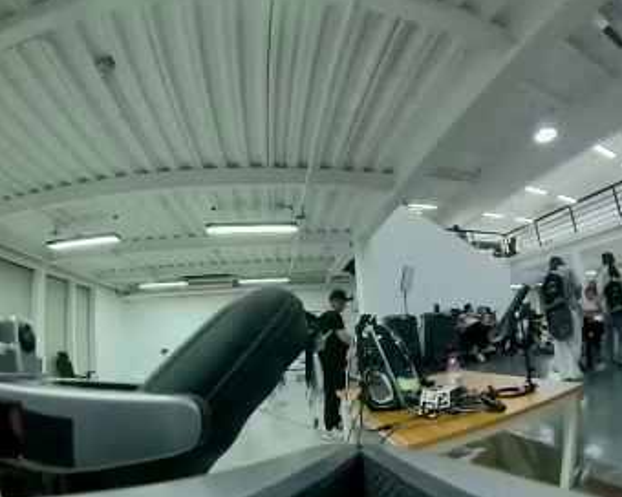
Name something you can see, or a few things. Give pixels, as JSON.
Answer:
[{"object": "case", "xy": [229, 364]}]

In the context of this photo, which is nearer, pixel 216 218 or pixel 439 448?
pixel 439 448

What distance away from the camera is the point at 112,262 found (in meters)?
4.75

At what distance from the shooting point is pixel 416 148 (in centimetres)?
257.2

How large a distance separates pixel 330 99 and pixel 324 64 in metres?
0.33

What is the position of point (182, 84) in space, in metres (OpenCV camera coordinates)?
(-0.957, -1.222, 1.926)

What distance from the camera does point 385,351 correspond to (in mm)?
1118

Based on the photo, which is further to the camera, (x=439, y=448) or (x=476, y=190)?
(x=476, y=190)

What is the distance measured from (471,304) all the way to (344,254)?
8.716 ft

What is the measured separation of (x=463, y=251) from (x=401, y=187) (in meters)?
2.98

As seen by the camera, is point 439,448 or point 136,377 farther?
point 136,377

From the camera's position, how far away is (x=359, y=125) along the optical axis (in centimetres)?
245.3

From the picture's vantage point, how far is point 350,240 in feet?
15.91

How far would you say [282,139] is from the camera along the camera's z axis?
2.61 m

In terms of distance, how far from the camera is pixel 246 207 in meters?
3.83

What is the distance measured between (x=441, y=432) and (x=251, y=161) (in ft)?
9.29

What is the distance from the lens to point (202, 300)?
17.083 feet

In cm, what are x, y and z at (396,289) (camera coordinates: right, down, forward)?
(142.2, 66.6, 444.5)
